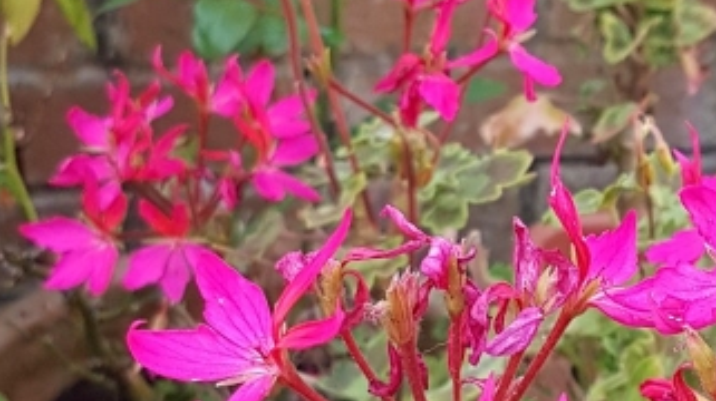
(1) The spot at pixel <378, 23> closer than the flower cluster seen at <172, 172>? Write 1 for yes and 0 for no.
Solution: 0
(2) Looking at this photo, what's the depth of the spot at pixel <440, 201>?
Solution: I'd estimate 75.7 centimeters.
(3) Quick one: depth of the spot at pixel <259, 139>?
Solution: The camera is 74.9 centimeters from the spot at pixel <259, 139>.
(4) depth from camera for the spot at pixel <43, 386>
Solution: 97.1 centimeters from the camera.
